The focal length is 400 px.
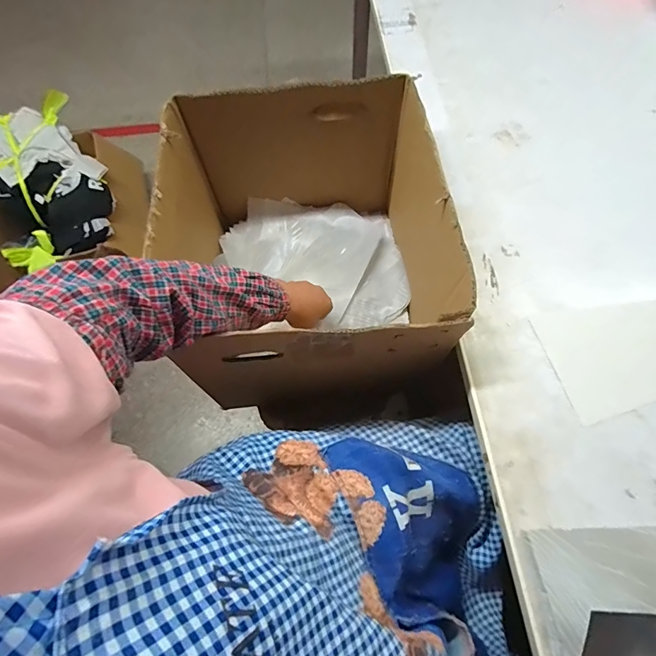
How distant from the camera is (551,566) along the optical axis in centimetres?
38.4

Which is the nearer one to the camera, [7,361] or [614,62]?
[7,361]

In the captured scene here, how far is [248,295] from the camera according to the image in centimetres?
44.0

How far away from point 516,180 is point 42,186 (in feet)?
4.417

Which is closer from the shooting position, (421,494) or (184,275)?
(184,275)

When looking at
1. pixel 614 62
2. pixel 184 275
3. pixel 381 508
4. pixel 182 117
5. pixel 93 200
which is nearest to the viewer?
pixel 184 275

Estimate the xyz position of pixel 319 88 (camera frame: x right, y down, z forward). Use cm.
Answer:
(-1.3, -34.5, 57.5)

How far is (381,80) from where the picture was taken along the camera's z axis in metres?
0.565

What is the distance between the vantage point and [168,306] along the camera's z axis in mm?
345

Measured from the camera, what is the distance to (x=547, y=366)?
0.474 meters

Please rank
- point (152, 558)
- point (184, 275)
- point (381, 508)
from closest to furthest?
point (152, 558)
point (184, 275)
point (381, 508)

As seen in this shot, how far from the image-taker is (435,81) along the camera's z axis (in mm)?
692

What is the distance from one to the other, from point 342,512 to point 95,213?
114.5cm

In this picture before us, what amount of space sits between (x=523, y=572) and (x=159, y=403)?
1.068 meters

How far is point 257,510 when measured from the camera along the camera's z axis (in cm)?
34.0

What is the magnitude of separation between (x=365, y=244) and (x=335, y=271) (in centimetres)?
7.8

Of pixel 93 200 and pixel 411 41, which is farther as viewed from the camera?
pixel 93 200

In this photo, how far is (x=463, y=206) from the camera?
0.569 metres

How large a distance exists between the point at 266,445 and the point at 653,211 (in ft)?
2.124

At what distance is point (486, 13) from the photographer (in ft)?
2.486

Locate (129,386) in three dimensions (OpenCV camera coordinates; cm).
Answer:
(-58.9, 17.3, 118.8)

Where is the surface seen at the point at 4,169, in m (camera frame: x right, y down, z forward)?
(-0.959, -0.470, 1.185)

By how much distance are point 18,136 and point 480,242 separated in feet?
4.611
